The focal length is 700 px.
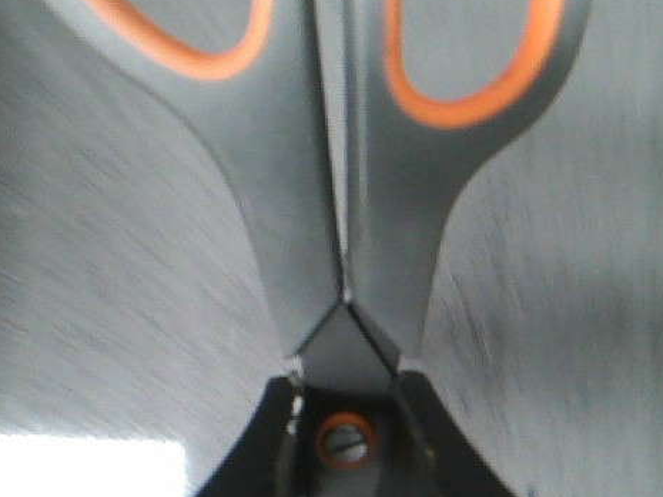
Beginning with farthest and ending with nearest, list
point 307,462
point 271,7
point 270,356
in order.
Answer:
point 270,356 > point 307,462 > point 271,7

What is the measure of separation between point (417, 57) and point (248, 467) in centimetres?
27.8

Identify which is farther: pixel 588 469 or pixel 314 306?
pixel 588 469

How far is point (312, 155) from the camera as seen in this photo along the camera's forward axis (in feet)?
0.306

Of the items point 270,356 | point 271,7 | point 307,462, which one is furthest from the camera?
point 270,356

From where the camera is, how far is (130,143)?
1.044 ft

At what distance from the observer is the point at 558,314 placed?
318 mm

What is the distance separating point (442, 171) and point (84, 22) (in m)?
0.049

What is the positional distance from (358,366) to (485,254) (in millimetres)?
221

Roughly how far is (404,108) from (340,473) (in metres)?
0.057

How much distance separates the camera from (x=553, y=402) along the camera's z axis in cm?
31.2

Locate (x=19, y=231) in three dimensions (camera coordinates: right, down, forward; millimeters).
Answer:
(-137, -8, 310)

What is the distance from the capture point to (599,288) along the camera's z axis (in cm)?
32.1

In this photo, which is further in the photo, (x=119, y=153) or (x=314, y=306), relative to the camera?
(x=119, y=153)

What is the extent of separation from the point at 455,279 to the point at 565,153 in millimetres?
83

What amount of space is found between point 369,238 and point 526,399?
0.779 ft

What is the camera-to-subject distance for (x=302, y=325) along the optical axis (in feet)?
0.346

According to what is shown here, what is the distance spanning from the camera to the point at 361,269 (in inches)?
4.02

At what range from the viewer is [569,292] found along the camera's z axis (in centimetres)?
31.9

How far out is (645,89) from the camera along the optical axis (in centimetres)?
33.6

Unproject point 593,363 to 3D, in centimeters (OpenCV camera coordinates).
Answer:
(11.8, 5.2, 31.6)

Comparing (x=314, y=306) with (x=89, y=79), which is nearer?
(x=314, y=306)

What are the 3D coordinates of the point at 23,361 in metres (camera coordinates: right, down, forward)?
(-0.131, 0.048, 0.302)
